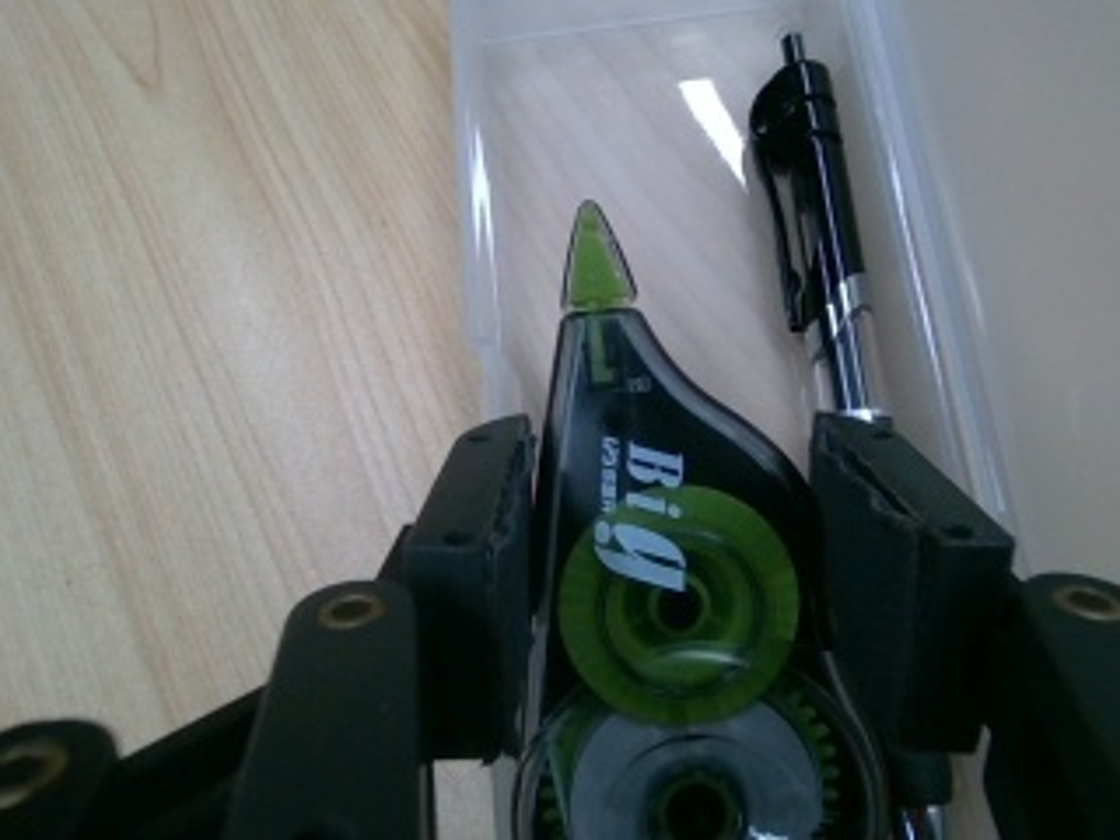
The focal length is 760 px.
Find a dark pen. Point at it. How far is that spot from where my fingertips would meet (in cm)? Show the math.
Where the fingertips would meet: pixel (668, 464), depth ≈ 11.2 cm
Dark pen: pixel (792, 117), depth ≈ 13.9 cm
Ahead = object depth - fingertip depth = 13.9 - 11.2 = 2.7 cm
Right of the fingertips ≈ 2.5 cm
Down from the fingertips ≈ -6.2 cm
Distance = sqrt(ahead^2 + right^2 + down^2) = sqrt(2.7^2 + 2.5^2 + (-6.2)^2) = 7.2 cm
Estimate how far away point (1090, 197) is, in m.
0.14
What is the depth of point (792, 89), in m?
0.14
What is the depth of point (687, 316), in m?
0.14
